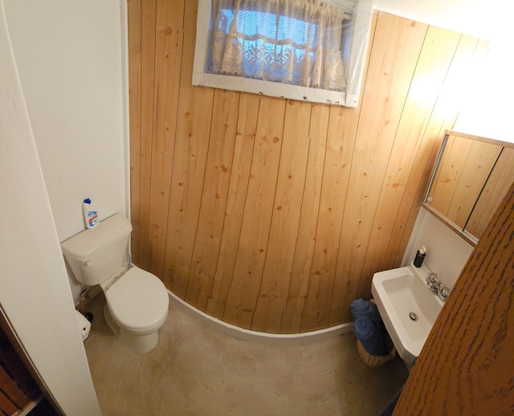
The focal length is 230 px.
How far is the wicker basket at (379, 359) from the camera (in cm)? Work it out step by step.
Endpoints: (356, 347), (396, 355)
True span ≈ 28.8 cm
Apparent span = √((396 − 356)² + (355 − 347)²) = 41 px
Distance = focal length × true span ÷ apparent span = 230 × 28.8 ÷ 41 = 161.6 cm
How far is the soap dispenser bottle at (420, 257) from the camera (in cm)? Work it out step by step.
Endpoints: (423, 246), (416, 267)
True span ≈ 15.9 cm
Apparent span = √((423 − 416)² + (267 − 246)²) = 22 px
Distance = focal length × true span ÷ apparent span = 230 × 15.9 ÷ 22 = 166.2 cm
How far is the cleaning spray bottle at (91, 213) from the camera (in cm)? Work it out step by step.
Endpoints: (88, 197), (93, 227)
True span ≈ 20.4 cm
Apparent span = √((93 − 88)² + (227 − 197)²) = 30 px
Distance = focal length × true span ÷ apparent span = 230 × 20.4 ÷ 30 = 156.4 cm
